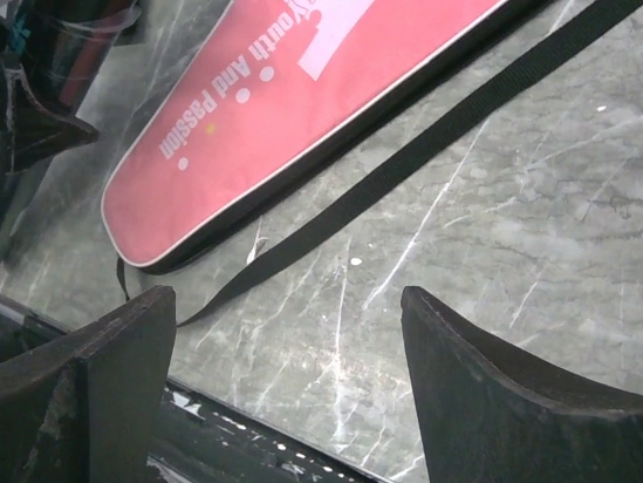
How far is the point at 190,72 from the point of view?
401mm

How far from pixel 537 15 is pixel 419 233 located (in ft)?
0.483

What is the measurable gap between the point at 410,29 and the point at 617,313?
206mm

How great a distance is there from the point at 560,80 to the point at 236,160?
0.224 m

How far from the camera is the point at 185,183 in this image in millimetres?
407

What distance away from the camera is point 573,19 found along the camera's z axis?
0.292 metres

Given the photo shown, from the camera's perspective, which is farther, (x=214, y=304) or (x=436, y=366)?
(x=214, y=304)

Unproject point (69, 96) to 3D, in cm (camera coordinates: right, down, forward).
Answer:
(-19.3, -11.1, 37.8)

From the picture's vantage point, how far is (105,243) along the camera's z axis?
0.472m

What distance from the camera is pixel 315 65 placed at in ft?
1.162

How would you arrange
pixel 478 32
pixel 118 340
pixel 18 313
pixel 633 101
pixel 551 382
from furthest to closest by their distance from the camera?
1. pixel 18 313
2. pixel 478 32
3. pixel 633 101
4. pixel 118 340
5. pixel 551 382

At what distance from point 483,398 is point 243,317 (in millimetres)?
328

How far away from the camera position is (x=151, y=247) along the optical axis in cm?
41.2

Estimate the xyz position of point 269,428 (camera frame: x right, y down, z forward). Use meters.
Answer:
(-0.039, 0.139, 0.379)

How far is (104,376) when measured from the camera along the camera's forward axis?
9.7cm

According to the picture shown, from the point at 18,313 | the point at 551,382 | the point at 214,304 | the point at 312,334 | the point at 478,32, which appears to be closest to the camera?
the point at 551,382

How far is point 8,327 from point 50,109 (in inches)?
10.73

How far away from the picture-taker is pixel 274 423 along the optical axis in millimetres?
378

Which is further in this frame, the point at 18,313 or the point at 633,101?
the point at 18,313

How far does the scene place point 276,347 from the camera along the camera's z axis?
38.0cm

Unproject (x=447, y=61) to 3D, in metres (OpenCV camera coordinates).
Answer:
(0.079, -0.113, 0.319)

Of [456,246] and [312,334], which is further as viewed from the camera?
[312,334]

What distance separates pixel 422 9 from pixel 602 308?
207mm
